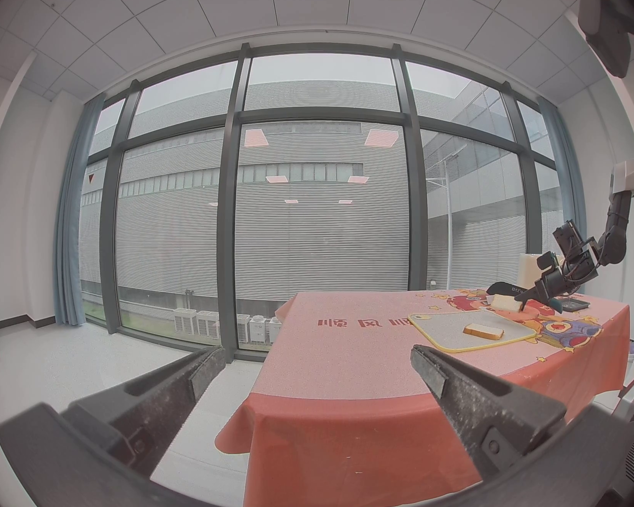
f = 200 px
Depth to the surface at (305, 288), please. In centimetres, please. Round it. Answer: The distance from the camera to the surface at (305, 288) is 152 centimetres.
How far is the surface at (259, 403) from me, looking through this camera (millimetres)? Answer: The distance between the lens and the surface at (259, 403) is 176 millimetres.
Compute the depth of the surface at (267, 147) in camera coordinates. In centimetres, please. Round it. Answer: In camera coordinates, the surface at (267, 147) has a depth of 148 centimetres.
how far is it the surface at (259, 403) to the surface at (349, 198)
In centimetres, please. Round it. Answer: Going straight from the surface at (259, 403) to the surface at (349, 198) covers 148 centimetres.
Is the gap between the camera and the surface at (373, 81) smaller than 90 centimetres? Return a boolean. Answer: False
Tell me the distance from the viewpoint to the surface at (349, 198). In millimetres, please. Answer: The surface at (349, 198) has a depth from the camera of 1497 millimetres.
